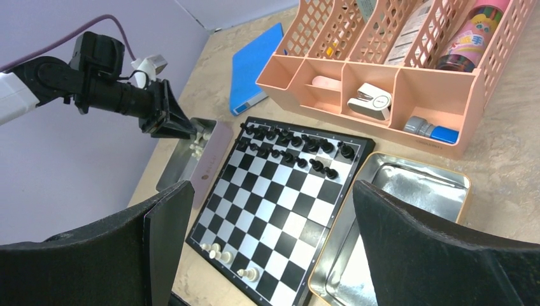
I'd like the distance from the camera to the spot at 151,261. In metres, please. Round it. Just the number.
0.10
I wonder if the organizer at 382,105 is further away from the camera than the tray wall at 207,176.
No.
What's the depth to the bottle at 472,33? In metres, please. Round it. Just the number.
0.34
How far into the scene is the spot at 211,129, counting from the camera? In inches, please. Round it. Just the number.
26
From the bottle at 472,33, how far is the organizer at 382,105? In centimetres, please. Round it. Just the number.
14
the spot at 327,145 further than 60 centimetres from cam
No.
